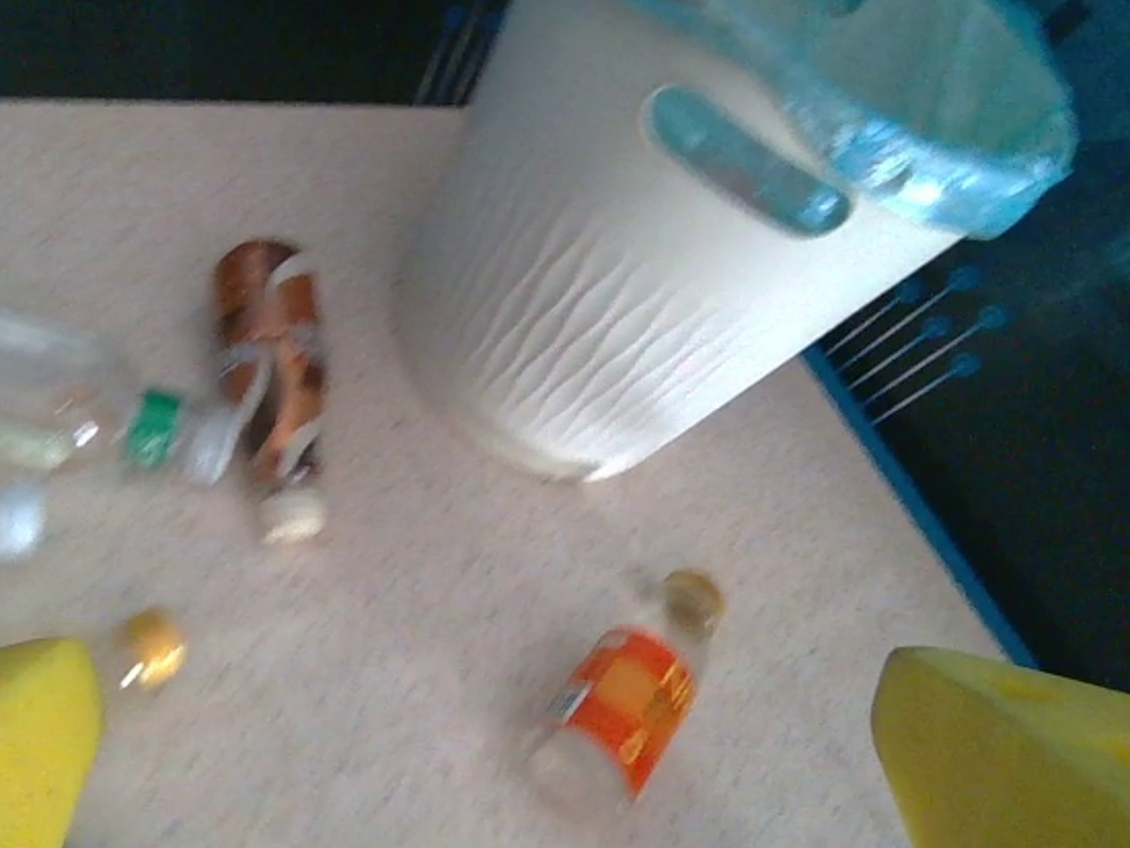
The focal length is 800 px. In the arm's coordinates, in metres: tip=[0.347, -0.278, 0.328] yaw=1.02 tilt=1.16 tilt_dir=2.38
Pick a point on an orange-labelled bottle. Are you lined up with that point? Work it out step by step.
Orange-labelled bottle: pixel (627, 713)
Where the gripper would land if it went straight down: below the image
Offset right in the image ≈ 0.189 m
Offset up in the image ≈ 0.076 m
Image right, in the arm's axes = (cos(yaw), sin(yaw)) = (cos(1.02), sin(1.02)) = (0.523, 0.852)
Image up, in the arm's axes = (-sin(yaw), cos(yaw)) = (-0.852, 0.523)
Move = offset right × image right + offset up × image up = 0.189 × (0.523, 0.852) + 0.076 × (-0.852, 0.523) = (0.034, 0.201) m
Target = tip + move = (0.347, -0.278) + (0.034, 0.201) = (0.381, -0.077) m
Length of the move = √(0.034² + 0.201²) = 0.204 m
Lined up (within 0.02 m)? 0.204 ≥ 0.02, so no
